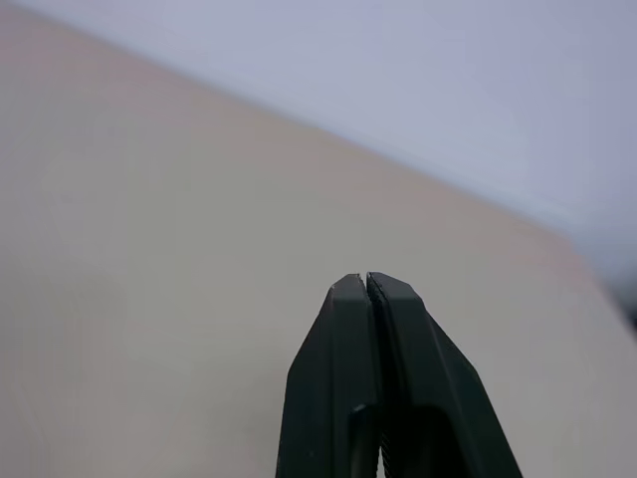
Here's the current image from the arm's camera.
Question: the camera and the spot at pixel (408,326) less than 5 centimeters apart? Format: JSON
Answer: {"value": false}

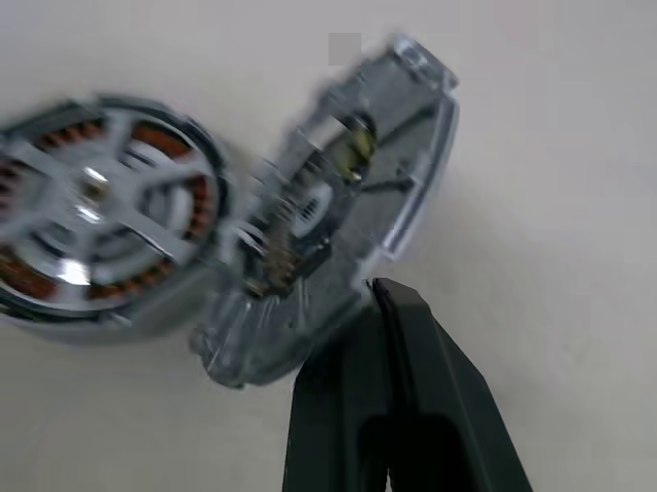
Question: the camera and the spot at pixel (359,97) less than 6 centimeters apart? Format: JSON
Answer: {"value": false}

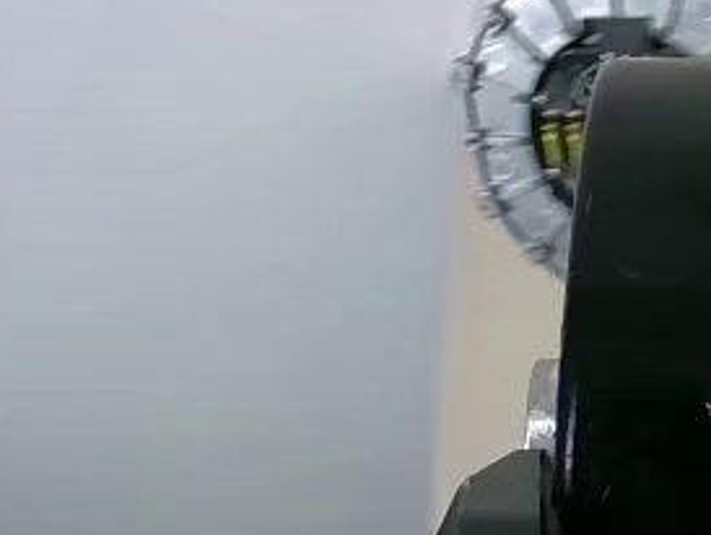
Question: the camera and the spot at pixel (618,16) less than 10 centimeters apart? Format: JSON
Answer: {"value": false}

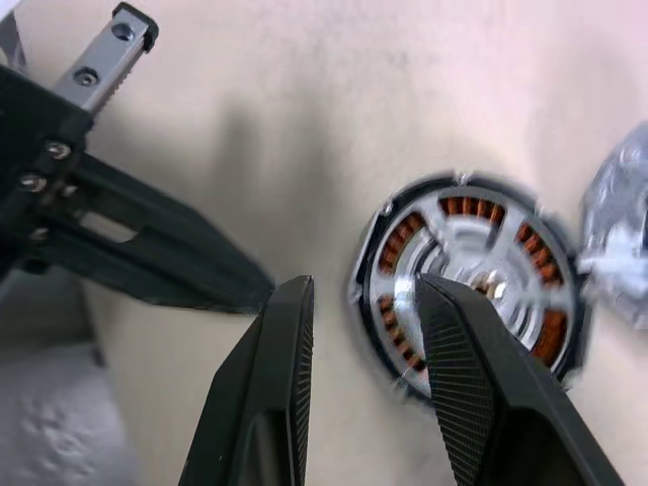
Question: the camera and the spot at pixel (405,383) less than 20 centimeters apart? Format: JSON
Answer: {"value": true}

